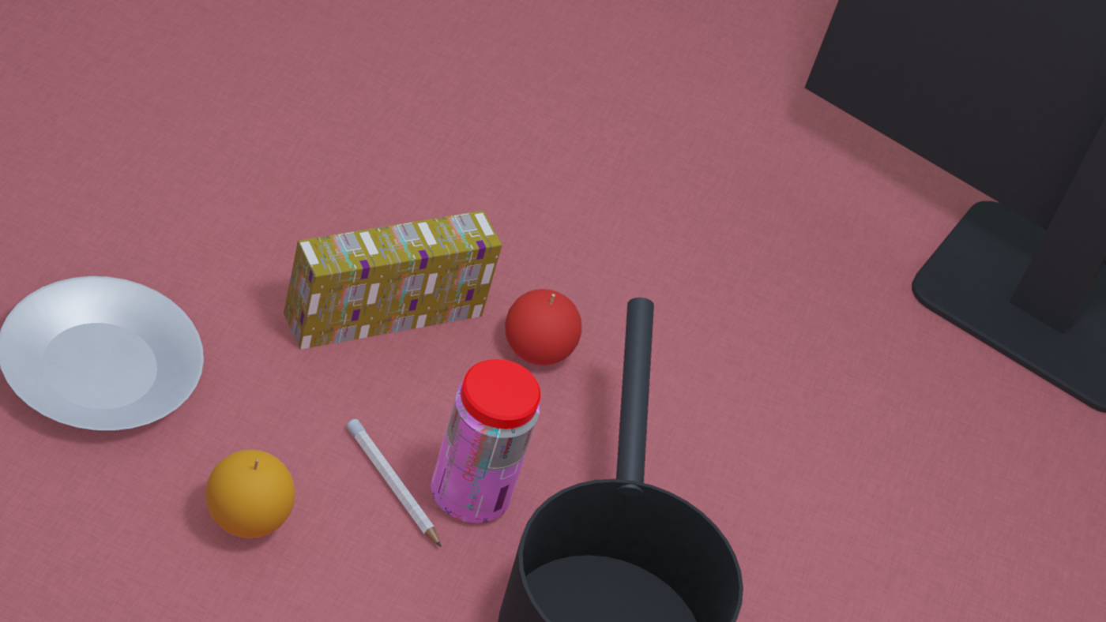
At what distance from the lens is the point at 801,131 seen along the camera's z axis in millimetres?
2294

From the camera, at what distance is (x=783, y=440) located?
202.5cm

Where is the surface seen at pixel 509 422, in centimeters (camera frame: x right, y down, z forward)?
(-3.2, 8.3, 180.6)

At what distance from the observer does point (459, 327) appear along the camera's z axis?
6.670ft

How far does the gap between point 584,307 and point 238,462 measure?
39.3cm

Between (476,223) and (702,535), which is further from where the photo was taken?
(476,223)

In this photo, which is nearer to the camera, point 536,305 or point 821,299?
point 536,305

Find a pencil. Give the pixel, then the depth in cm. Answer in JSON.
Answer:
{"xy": [393, 480], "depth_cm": 189.6}

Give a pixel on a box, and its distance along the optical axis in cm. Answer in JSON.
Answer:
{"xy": [391, 279], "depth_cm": 195.7}

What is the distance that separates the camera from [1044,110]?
2078 millimetres

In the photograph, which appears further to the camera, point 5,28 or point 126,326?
point 5,28

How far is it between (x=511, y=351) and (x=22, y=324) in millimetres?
402

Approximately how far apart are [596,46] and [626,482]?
0.615 m

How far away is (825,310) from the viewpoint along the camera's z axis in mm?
2139

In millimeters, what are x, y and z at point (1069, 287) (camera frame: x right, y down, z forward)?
(456, -21, 2135)

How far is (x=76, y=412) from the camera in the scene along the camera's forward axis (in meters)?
1.875

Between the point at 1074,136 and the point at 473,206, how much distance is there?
524 mm

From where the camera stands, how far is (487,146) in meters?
2.189

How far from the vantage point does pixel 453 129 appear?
2.195 metres
